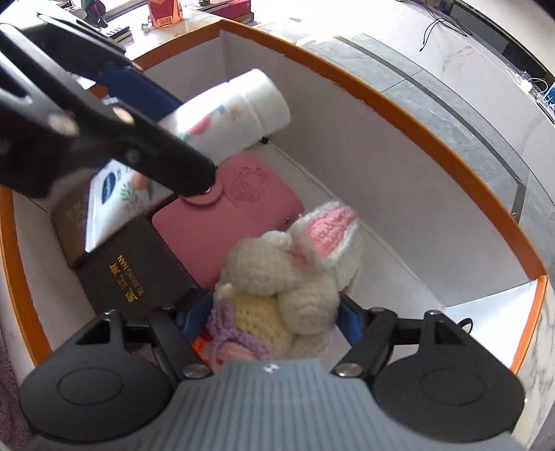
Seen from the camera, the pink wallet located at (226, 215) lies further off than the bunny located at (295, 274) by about 94 mm.
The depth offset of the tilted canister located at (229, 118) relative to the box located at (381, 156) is -45 mm.
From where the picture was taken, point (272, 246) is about 108 mm away.
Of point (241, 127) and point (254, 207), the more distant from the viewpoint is point (254, 207).
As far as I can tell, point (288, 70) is 156 mm from the camera.
